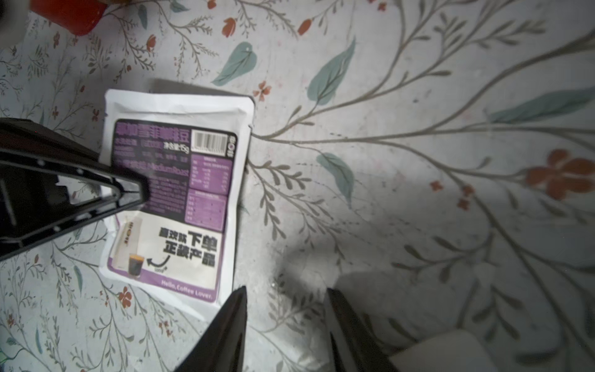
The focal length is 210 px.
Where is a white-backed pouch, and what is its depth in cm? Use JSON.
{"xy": [176, 137], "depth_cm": 12.4}
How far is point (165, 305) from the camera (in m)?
0.141
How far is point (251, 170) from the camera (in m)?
0.119
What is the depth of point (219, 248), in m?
0.121
